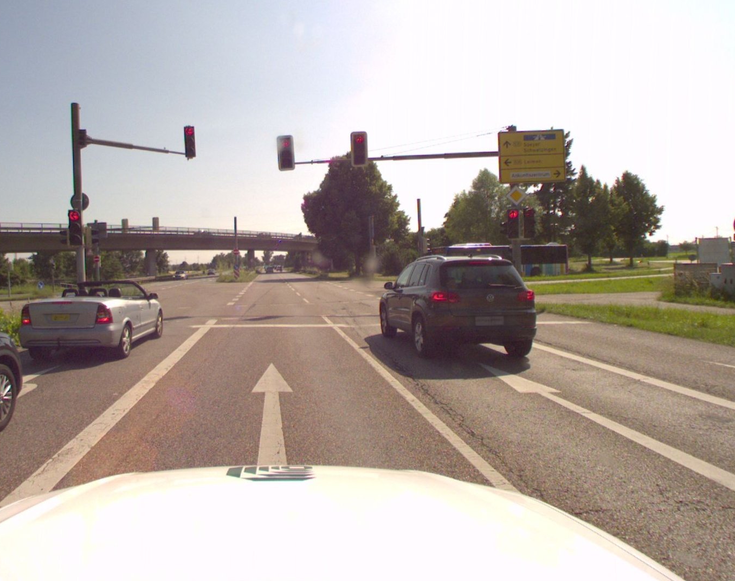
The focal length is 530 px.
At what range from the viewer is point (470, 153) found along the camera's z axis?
21.3m

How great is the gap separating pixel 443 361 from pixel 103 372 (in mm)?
5226

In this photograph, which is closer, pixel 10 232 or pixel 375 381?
pixel 375 381

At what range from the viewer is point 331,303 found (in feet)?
69.3

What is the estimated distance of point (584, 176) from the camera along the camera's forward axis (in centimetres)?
6768

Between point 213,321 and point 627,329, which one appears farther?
point 213,321

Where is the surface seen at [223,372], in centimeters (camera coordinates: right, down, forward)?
(-209, 117, 734)

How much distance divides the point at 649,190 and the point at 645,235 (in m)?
6.26

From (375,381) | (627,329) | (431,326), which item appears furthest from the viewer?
(627,329)

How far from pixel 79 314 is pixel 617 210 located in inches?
2681

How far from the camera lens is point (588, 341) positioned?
36.6 ft

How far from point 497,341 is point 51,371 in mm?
7043

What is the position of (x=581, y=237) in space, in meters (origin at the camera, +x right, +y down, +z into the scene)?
(23.50, -6.12, 66.20)

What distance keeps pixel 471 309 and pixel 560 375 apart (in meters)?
1.44

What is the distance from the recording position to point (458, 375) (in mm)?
7687

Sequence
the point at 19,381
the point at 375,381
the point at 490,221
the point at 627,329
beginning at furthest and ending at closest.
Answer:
1. the point at 490,221
2. the point at 627,329
3. the point at 375,381
4. the point at 19,381

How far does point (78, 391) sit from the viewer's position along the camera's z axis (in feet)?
19.7

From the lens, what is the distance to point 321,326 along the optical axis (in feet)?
42.8

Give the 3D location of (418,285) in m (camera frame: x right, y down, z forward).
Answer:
(0.78, -0.10, 9.52)

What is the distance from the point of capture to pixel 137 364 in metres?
7.86

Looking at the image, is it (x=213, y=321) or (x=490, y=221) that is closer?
(x=213, y=321)

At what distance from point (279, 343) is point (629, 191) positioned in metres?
80.5

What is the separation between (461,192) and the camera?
60.6m
